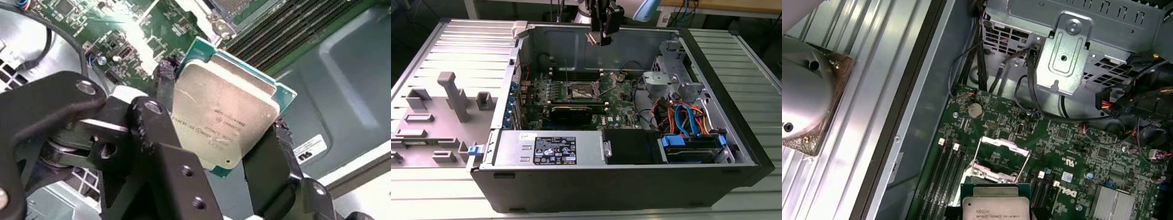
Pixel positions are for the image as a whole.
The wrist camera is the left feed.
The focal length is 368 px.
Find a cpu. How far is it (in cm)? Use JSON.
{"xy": [223, 117], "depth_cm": 14.6}
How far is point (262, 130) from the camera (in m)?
0.149
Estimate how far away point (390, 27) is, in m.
0.267
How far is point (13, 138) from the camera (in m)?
0.076
